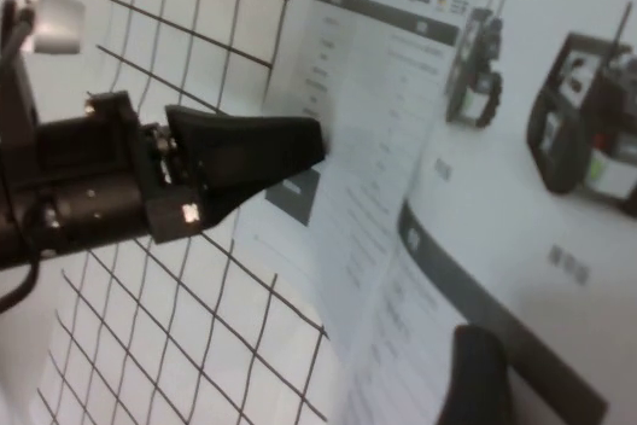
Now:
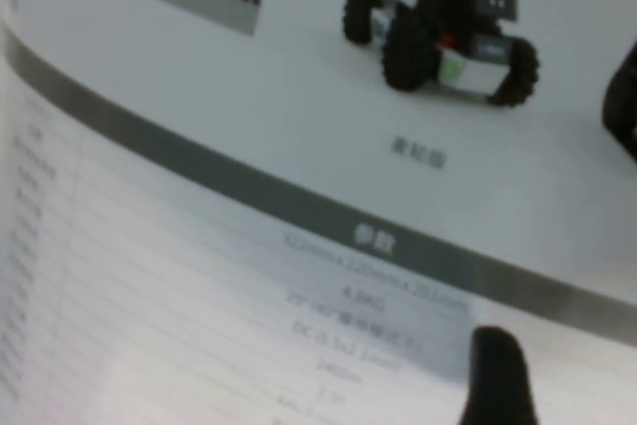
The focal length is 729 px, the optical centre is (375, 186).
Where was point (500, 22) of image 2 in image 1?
moved
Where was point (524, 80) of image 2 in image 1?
moved
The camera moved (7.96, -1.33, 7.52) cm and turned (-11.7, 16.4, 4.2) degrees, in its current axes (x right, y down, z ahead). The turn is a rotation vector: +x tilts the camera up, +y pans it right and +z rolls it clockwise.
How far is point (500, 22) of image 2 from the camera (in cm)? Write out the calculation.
Same point in image 1: it moved, so can't triangulate
Depth by eye ≈ 12.2 cm
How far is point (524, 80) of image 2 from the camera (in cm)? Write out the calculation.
Same point in image 1: it moved, so can't triangulate
Depth by eye ≈ 12.5 cm
